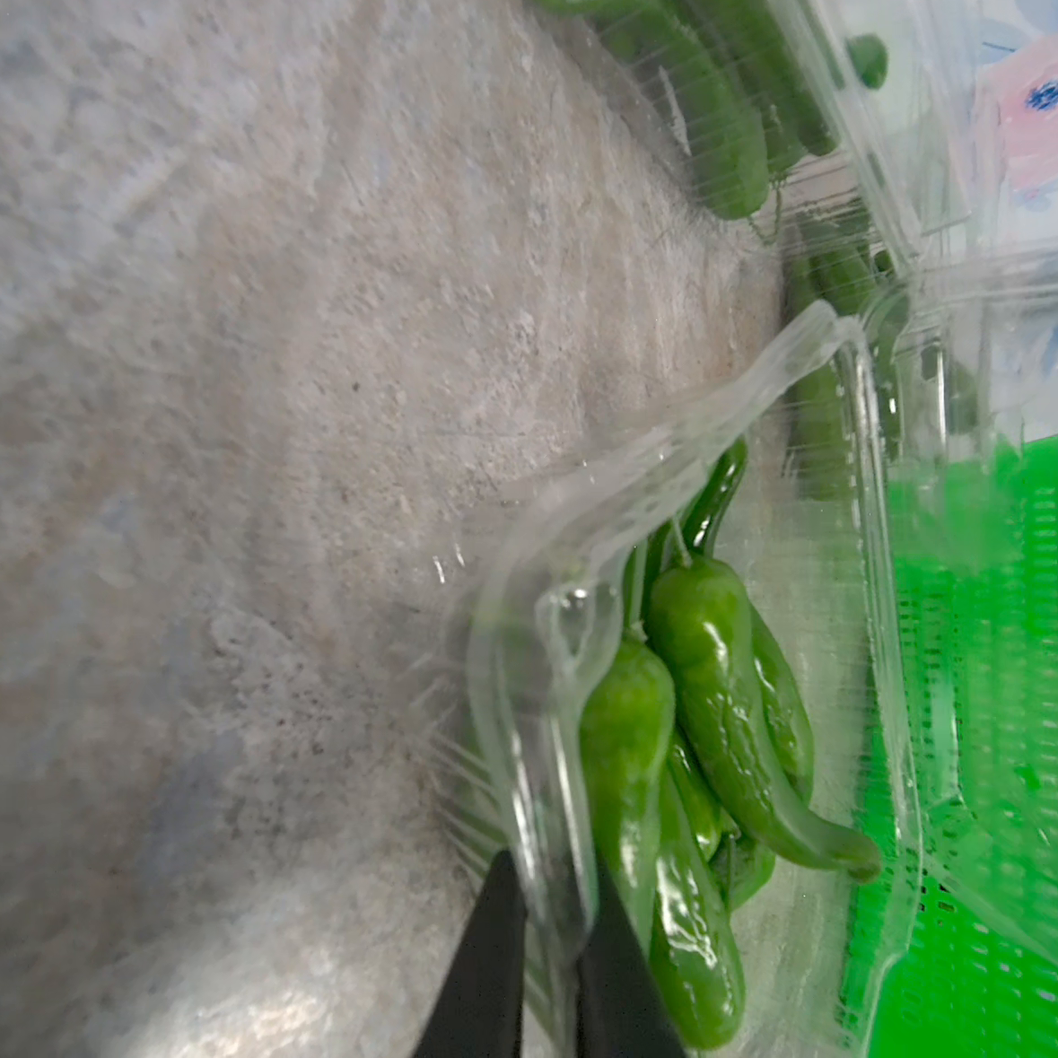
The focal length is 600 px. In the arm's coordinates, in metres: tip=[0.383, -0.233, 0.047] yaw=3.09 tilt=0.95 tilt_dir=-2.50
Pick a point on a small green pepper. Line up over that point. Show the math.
Small green pepper: pixel (625, 749)
Where the gripper would land: (425, 816)
Error right in the image ≈ 0.013 m
Error up in the image ≈ 0.016 m
Image right, in the arm's axes = (cos(yaw), sin(yaw)) = (cos(3.09), sin(3.09)) = (-0.999, 0.052)
Image up, in the arm's axes = (-sin(yaw), cos(yaw)) = (-0.052, -0.999)
Move = error right × image right + error up × image up = 0.013 × (-0.999, 0.052) + 0.016 × (-0.052, -0.999) = (-0.014, -0.015) m
Target = tip + move = (0.383, -0.233) + (-0.014, -0.015) = (0.369, -0.248) m
Distance to move = √((-0.014)² + (-0.015)²) = 0.021 m
Lined up before the move (within 0.02 m)? 0.021 ≥ 0.02, so no
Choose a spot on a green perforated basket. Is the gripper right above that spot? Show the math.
Green perforated basket: pixel (1001, 596)
Where the gripper would land: (425, 816)
Error right in the image ≈ 0.307 m
Error up in the image ≈ 0.034 m
Image right, in the arm's axes = (cos(yaw), sin(yaw)) = (cos(3.09), sin(3.09)) = (-0.999, 0.052)
Image up, in the arm's axes = (-sin(yaw), cos(yaw)) = (-0.052, -0.999)
Move = error right × image right + error up × image up = 0.307 × (-0.999, 0.052) + 0.034 × (-0.052, -0.999) = (-0.308, -0.018) m
Target = tip + move = (0.383, -0.233) + (-0.308, -0.018) = (0.075, -0.251) m
Distance to move = √((-0.308)² + (-0.018)²) = 0.309 m
Lined up (within 0.02 m)? 0.309 ≥ 0.02, so no
